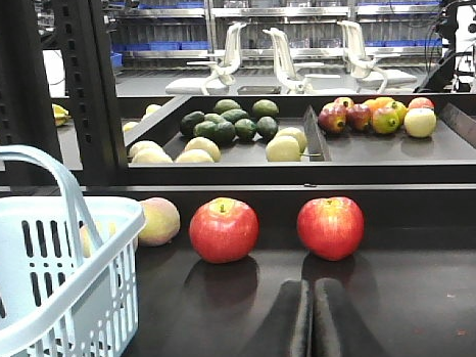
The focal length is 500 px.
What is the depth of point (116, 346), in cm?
52.3
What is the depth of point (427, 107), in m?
1.451
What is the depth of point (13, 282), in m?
0.583
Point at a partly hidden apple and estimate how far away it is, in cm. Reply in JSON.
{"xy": [420, 122], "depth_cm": 131.8}
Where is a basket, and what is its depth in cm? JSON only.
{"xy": [61, 308], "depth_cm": 37.8}
